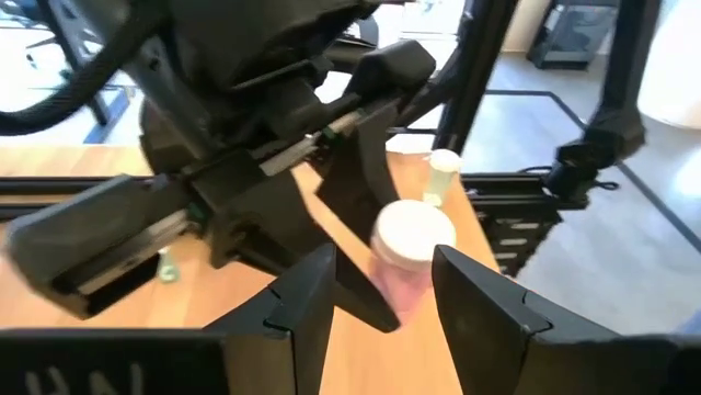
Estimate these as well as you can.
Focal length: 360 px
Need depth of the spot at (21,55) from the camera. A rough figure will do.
95 inches
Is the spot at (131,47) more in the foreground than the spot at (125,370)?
no
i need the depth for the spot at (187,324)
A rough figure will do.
16 inches
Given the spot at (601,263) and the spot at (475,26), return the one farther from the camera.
the spot at (601,263)
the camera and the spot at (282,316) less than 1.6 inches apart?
no
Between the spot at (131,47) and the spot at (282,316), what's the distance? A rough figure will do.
4 inches
